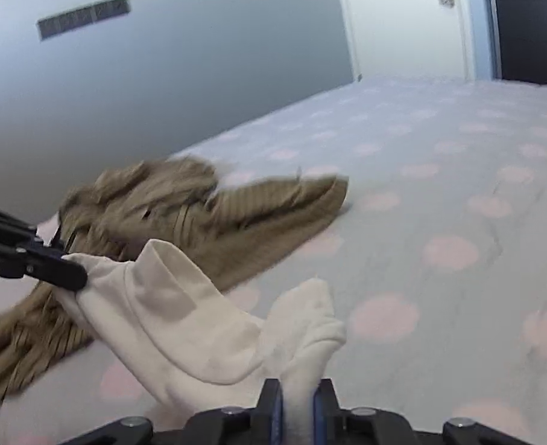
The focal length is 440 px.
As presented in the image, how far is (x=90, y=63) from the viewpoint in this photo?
5.906 ft

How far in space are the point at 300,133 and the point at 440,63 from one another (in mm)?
1752

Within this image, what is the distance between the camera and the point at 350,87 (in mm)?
1679

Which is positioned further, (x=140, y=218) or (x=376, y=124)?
(x=376, y=124)

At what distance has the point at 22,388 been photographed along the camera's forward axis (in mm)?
472

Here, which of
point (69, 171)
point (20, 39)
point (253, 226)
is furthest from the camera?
point (69, 171)

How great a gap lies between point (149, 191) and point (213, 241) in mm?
311

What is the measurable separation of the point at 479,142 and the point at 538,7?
171.9cm

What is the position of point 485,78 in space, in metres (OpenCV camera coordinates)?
(1.183, -0.859, 2.304)

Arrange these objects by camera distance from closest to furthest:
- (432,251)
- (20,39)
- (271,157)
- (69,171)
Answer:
(432,251) < (271,157) < (20,39) < (69,171)

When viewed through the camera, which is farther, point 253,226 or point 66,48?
point 66,48

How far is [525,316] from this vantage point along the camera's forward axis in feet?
1.345

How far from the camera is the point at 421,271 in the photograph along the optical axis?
520mm

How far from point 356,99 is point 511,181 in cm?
84.1

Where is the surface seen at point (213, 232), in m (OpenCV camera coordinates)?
(-0.084, 0.013, 0.628)

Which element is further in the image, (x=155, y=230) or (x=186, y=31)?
(x=186, y=31)

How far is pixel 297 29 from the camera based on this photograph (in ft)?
8.288

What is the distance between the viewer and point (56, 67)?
5.585ft

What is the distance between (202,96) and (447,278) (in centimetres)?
193.6

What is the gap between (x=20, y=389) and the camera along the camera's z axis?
1.548 feet

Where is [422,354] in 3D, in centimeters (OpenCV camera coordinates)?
(14.1, 12.3, 39.9)

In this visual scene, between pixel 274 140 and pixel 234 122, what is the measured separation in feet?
4.159

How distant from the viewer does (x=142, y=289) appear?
22.2cm
